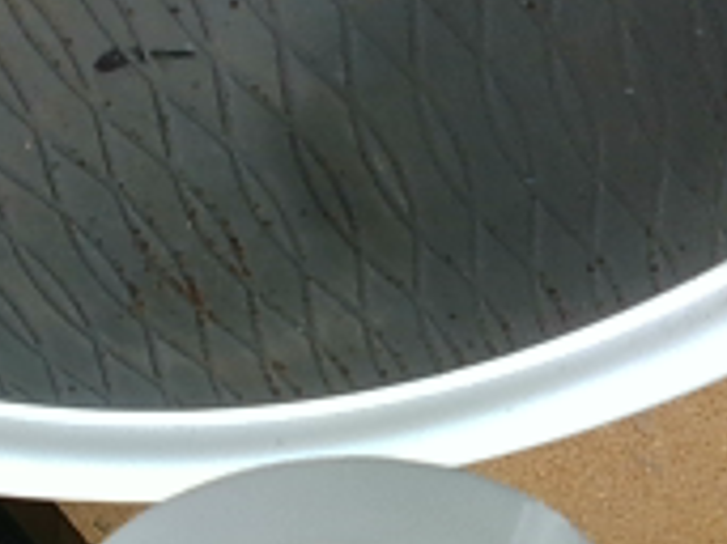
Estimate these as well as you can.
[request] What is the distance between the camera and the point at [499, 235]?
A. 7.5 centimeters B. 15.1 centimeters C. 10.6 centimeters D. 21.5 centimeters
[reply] D
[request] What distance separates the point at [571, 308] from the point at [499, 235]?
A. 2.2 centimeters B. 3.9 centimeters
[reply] A
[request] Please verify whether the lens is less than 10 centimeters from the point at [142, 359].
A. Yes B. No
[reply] B
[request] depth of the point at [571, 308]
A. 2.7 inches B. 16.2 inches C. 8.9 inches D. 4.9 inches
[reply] C
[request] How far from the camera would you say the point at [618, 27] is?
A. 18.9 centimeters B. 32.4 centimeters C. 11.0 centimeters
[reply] A
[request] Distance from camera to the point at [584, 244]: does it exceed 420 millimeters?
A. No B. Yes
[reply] A
